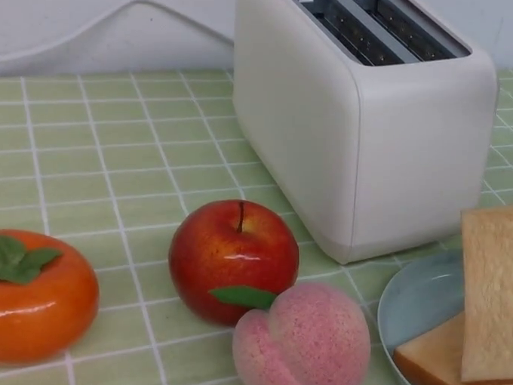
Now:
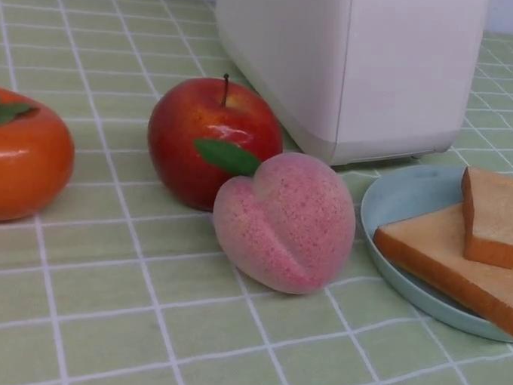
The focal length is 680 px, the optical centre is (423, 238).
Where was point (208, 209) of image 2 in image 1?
[230, 327]
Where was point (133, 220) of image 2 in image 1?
[158, 346]
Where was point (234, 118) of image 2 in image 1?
[250, 247]
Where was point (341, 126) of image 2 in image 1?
[356, 232]
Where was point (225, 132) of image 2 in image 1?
[241, 262]
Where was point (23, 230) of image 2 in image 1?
[55, 369]
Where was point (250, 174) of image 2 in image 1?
[266, 309]
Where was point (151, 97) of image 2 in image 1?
[174, 196]
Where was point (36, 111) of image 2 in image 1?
[60, 258]
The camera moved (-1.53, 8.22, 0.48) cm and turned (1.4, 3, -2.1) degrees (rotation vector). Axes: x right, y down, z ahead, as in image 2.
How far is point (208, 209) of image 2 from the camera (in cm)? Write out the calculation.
Same point in image 1: (230, 327)
Lens distortion: small
With the camera's turn undone = (230, 327) rotated by (-1.4, -3, 2.1) degrees = (187, 338)
Parallax in y = 338 - 209 = 129 px
Pixels from centre = 338 - 238 = 100 px
Depth = (focal length · move down - pixels from centre · move ahead) / parallax = (680 · 8.22 - 100 · 0.48) / 129 = (5589.6 - 48) / 129 = 5541.6 / 129 = 43.0 cm
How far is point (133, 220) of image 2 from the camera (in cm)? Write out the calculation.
Same point in image 1: (158, 346)
Lens distortion: small
With the camera's turn undone = (158, 346) rotated by (-1.4, -3, 2.1) degrees = (111, 355)
Parallax in y = 355 - 220 = 135 px
Pixels from centre = 355 - 238 = 117 px
Depth = (focal length · move down - pixels from centre · move ahead) / parallax = (680 · 8.22 - 117 · 0.48) / 135 = (5589.6 - 56.16) / 135 = 5533.44 / 135 = 41.0 cm
